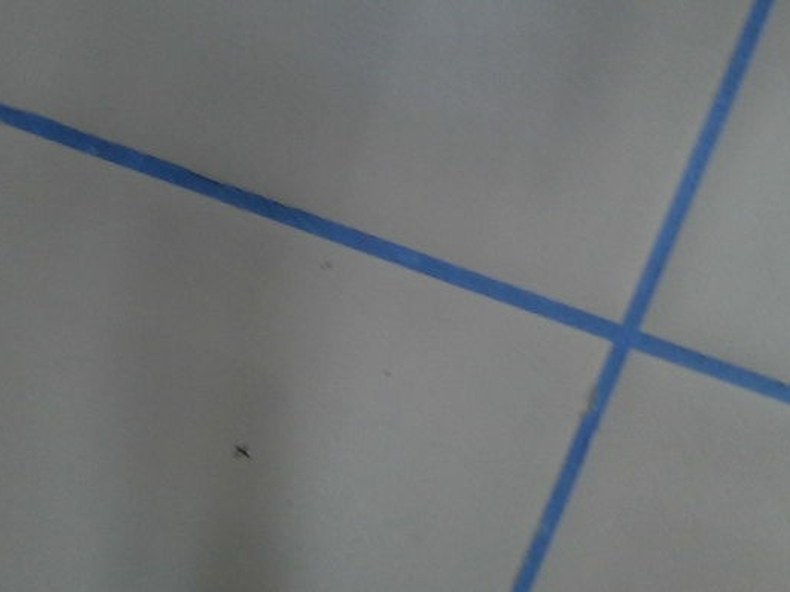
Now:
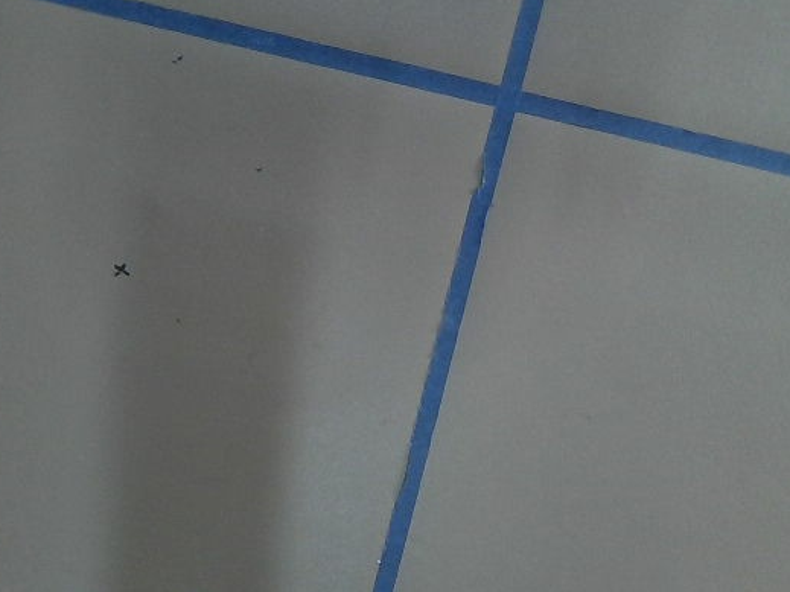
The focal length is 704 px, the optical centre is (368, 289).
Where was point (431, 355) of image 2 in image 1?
[524, 558]
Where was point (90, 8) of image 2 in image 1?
[249, 208]
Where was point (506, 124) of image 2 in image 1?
[620, 358]
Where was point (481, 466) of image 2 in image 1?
out of view
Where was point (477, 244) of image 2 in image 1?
[579, 462]
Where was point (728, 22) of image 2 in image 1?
out of view
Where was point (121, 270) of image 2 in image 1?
[243, 453]
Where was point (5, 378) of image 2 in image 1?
[117, 539]
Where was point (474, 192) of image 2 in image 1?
[583, 415]
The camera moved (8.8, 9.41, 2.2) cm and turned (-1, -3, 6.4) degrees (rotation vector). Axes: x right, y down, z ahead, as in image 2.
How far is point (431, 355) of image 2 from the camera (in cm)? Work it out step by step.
Same point in image 1: (524, 558)
Lens distortion: small
Without the rotation = (524, 558) rotated by (1, 3, -6.4) degrees = (591, 527)
Parallax in y = 527 - 355 = 172 px
Pixels from centre = 527 - 289 = 238 px
Depth = (focal length * move down - pixels from centre * move ahead) / parallax = (704 * 9.41 - 238 * 2.2) / 172 = (6624.64 - 523.6) / 172 = 6101.04 / 172 = 35.5 cm
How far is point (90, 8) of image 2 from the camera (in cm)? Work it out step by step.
Same point in image 1: (249, 208)
Lens distortion: small
Without the rotation = (249, 208) rotated by (1, 3, -6.4) degrees = (277, 208)
Parallax in y = 208 - 8 = 200 px
Pixels from centre = 208 - 289 = -81 px
Depth = (focal length * move down - pixels from centre * move ahead) / parallax = (704 * 9.41 - (-81) * 2.2) / 200 = (6624.64 - (-178.2)) / 200 = 6802.84 / 200 = 34.0 cm
